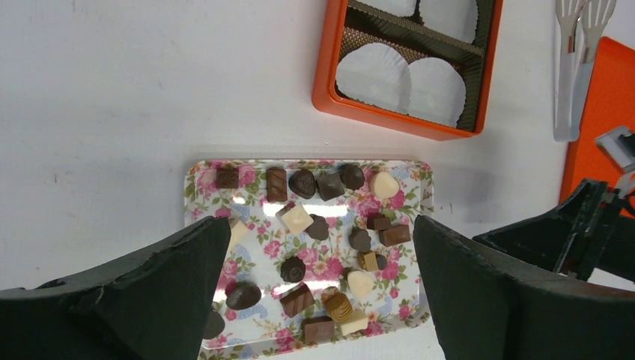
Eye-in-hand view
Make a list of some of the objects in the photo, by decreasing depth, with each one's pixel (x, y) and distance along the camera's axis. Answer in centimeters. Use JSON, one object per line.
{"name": "dark chocolate candy", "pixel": [399, 234], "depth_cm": 39.9}
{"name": "white chocolate candy", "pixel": [383, 185], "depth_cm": 38.8}
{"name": "white chocolate candy", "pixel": [361, 283], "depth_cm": 38.5}
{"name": "white chocolate candy", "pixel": [358, 320], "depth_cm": 38.1}
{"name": "dark chocolate candy", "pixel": [359, 240], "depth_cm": 38.0}
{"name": "orange box", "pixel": [409, 35], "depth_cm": 37.9}
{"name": "dark chocolate candy", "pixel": [352, 176], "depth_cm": 37.2}
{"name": "dark chocolate candy", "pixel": [321, 328], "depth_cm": 36.7}
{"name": "dark chocolate candy", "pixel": [329, 186], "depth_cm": 36.4}
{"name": "dark chocolate candy", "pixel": [319, 229], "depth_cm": 36.3}
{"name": "dark chocolate candy", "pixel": [298, 300], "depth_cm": 36.1}
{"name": "dark chocolate candy", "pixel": [293, 270], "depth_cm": 35.9}
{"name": "dark chocolate candy", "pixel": [302, 183], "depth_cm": 35.5}
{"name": "white chocolate candy", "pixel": [296, 220], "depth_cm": 35.2}
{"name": "dark chocolate candy", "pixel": [276, 180], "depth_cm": 34.7}
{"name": "dark chocolate candy", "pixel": [245, 295], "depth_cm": 34.2}
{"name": "floral tray", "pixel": [231, 189], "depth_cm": 33.9}
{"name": "orange tray", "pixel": [326, 98], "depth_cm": 33.9}
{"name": "dark chocolate candy", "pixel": [225, 178], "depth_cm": 33.3}

